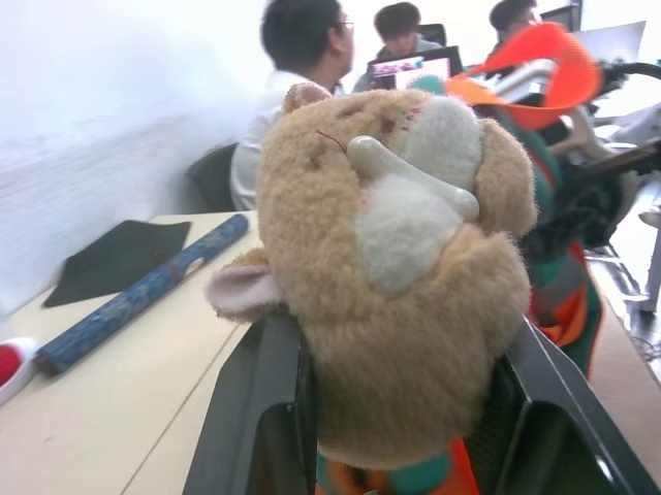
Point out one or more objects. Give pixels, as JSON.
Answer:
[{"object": "screen", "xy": [419, 71]}]

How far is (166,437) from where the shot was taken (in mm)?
358

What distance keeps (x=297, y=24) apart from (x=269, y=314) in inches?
38.23

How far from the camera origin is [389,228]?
0.232 feet

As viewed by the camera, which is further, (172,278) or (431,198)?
(172,278)

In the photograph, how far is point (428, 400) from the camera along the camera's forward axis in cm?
6.5

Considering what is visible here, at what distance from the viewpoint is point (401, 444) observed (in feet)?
0.23

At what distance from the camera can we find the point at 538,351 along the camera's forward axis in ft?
0.21

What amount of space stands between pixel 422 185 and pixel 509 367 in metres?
0.04

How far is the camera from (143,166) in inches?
33.49

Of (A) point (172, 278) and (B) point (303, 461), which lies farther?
(A) point (172, 278)

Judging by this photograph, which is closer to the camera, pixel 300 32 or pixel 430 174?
pixel 430 174

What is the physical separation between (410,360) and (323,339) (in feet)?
0.05

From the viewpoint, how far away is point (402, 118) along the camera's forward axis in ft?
0.29

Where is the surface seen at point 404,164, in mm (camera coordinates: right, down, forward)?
(15, -17, 83)

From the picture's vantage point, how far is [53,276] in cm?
67.4

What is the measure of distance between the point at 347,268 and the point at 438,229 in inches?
0.69

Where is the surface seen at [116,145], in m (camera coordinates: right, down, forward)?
(-0.415, -0.203, 0.788)
